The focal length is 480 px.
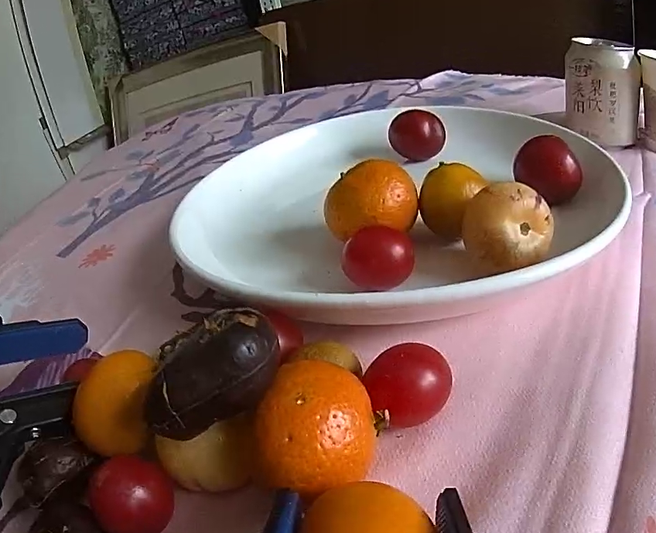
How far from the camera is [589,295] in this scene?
0.20m

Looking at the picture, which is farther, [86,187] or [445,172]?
[86,187]

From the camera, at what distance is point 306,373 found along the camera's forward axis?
0.13 m

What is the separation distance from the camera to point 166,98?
4.524ft

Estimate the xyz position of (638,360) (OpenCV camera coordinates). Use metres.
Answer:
(0.121, 0.031, 0.156)

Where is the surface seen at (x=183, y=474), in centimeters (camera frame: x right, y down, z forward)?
(-4.9, 6.6, 14.1)

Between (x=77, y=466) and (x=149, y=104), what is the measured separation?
58.34 inches

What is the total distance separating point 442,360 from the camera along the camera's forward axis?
15.5 centimetres

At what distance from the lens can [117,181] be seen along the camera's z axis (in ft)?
1.71

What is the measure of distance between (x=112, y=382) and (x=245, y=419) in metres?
0.05

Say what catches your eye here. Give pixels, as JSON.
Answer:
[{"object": "white plate", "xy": [228, 257]}]

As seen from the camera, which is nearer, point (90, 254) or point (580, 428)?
point (580, 428)

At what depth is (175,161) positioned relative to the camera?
0.52 m

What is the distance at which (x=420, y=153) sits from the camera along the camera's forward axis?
0.33 metres

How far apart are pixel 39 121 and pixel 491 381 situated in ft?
5.23

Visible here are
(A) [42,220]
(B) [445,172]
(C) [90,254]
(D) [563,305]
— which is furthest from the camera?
(A) [42,220]

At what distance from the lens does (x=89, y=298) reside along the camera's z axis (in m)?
0.30

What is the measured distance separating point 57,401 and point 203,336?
0.275ft
